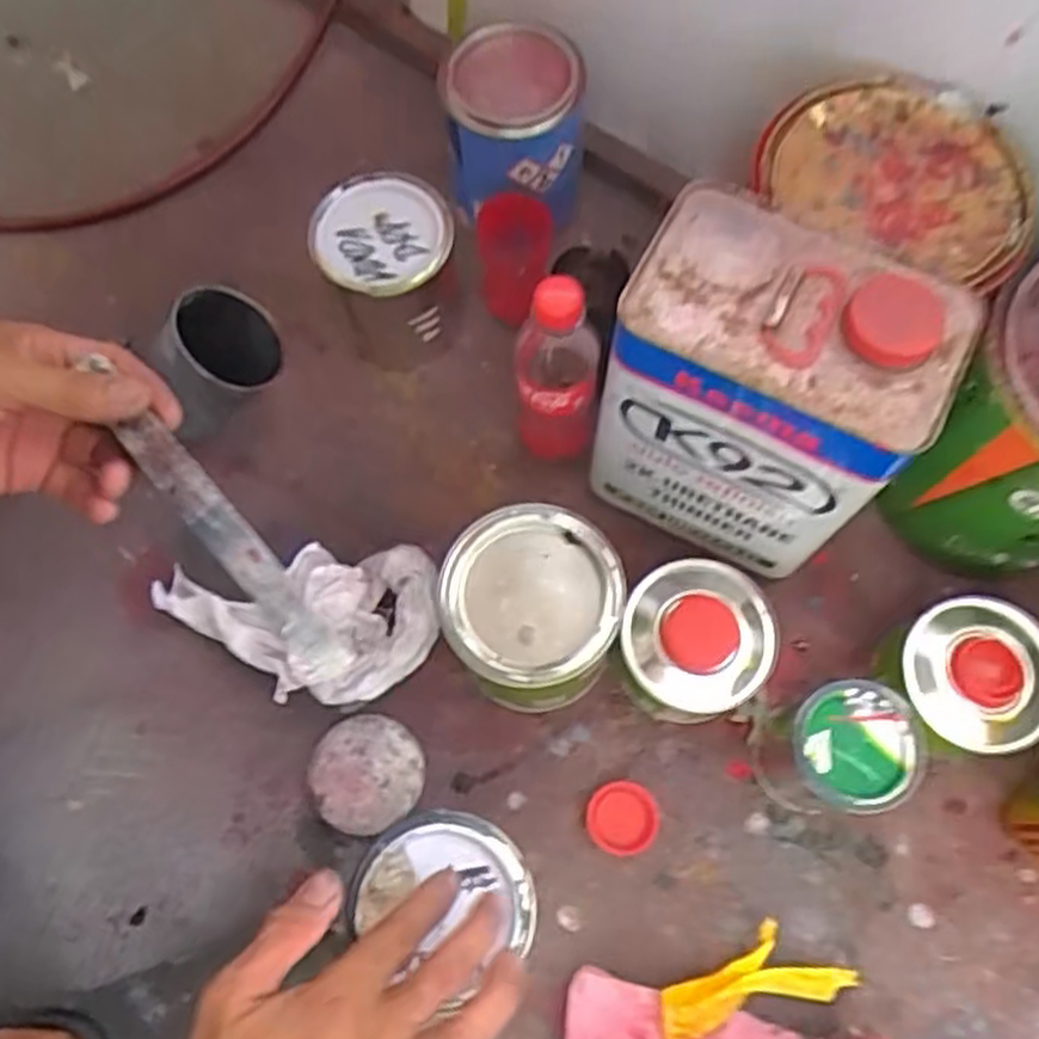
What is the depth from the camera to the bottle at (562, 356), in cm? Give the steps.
Edges: (556, 274), (556, 460)
Actual size parallel to the image plane: about 12.8 cm
Apparent size = 460 - 274 = 186 px
Focal length: about 870 px
Distance from the camera = focal length * actual size / apparent size = 870 * 12.8 / 186 = 59.9 cm
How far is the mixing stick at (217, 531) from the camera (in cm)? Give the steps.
Edges: (133, 417), (333, 676)
Actual size parallel to the image plane: about 16.3 cm
Apparent size = sqrt((333 - 133)^2 + (676 - 417)^2) = 327 px
Distance from the camera = focal length * actual size / apparent size = 870 * 16.3 / 327 = 43.4 cm
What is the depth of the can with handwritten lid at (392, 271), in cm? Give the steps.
Edges: (385, 171), (385, 369)
Actual size parallel to the image plane: about 15.7 cm
Apparent size = 369 - 171 = 198 px
Distance from the camera = focal length * actual size / apparent size = 870 * 15.7 / 198 = 69.0 cm
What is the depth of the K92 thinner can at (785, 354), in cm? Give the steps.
Edges: (621, 291), (940, 433)
Actual size parallel to the image plane: about 21.4 cm
Apparent size = sqrt((940 - 621)^2 + (433 - 291)^2) = 349 px
Distance from the camera = focal length * actual size / apparent size = 870 * 21.4 / 349 = 53.3 cm
